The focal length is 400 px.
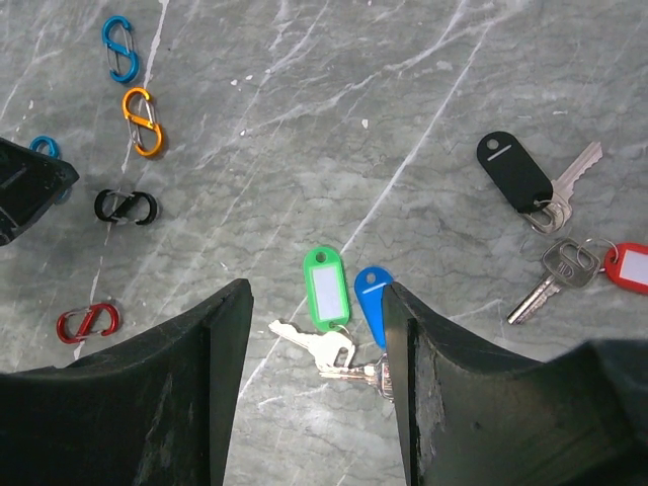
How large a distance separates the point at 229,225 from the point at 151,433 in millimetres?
192

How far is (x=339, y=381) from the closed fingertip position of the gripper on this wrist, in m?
0.100

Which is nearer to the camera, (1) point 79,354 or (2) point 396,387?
(2) point 396,387

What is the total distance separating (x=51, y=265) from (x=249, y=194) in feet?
0.537

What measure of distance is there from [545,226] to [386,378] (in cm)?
11.6

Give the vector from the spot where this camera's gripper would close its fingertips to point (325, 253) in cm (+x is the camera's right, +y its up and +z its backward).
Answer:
(0.0, 0.9, -8.3)

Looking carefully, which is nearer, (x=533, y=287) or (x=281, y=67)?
(x=533, y=287)

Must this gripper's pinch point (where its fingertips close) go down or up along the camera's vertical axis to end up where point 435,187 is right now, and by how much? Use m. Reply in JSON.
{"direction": "up", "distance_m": 0.046}

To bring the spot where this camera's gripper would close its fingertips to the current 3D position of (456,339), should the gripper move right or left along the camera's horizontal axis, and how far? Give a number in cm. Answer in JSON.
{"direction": "right", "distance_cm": 3.0}

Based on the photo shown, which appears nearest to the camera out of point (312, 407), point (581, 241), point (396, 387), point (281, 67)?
point (396, 387)

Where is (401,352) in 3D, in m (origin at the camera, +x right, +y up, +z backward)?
(0.019, -0.031, -0.109)

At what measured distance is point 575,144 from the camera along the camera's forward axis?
20.5 cm

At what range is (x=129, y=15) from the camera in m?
0.286

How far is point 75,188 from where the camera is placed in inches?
11.27

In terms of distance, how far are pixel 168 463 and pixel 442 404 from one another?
0.173 feet

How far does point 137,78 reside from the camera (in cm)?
28.0

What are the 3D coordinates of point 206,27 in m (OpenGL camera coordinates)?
(-0.085, 0.144, -0.268)

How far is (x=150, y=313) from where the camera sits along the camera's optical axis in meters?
0.262

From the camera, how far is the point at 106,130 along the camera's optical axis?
0.929 ft

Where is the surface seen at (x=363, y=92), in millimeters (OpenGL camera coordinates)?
(19, 88, -236)

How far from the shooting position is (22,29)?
312 mm

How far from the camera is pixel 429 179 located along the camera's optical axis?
22.2cm

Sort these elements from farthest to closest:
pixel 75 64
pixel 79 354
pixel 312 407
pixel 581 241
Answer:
pixel 75 64, pixel 79 354, pixel 312 407, pixel 581 241

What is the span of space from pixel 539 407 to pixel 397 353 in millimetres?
72

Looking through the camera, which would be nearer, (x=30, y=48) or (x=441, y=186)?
(x=441, y=186)

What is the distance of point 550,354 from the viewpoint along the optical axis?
7.87 inches

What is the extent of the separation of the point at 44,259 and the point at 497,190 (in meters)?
0.312
